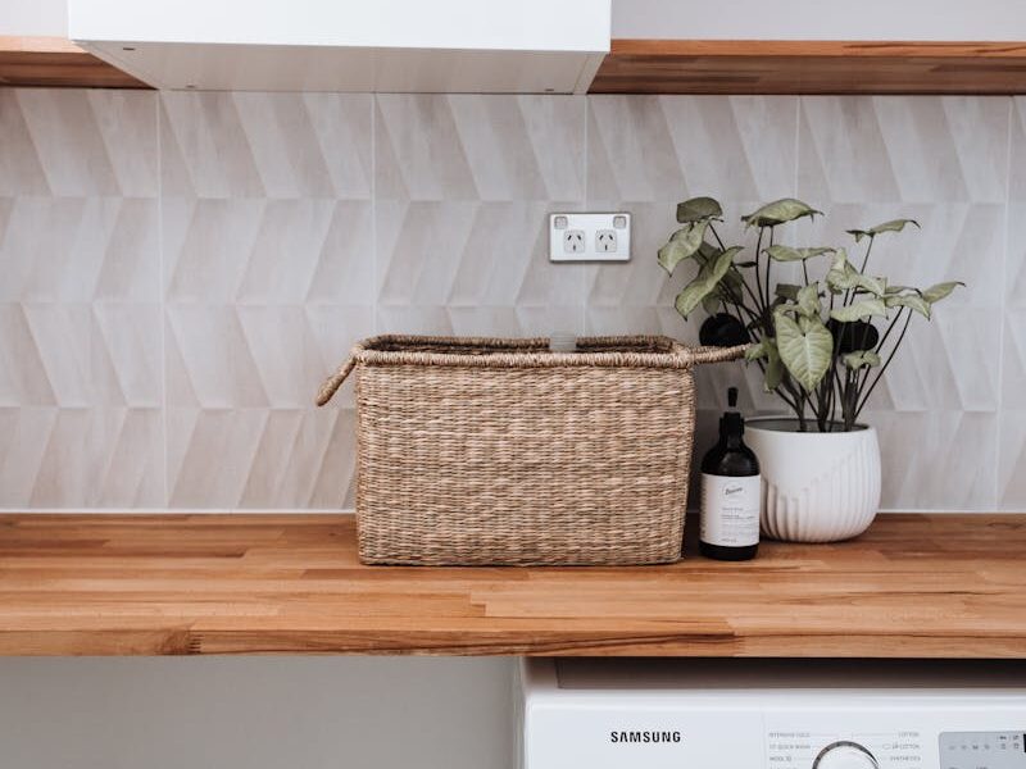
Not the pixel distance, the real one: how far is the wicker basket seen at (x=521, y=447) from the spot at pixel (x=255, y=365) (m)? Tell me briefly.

~0.49m

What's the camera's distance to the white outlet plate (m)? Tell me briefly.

2.27m.

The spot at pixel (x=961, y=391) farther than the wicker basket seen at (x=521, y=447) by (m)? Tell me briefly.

By about 0.32m.

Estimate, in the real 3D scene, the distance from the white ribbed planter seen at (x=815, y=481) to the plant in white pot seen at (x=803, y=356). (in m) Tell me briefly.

~0.19m

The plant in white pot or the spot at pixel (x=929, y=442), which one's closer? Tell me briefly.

It's the plant in white pot.

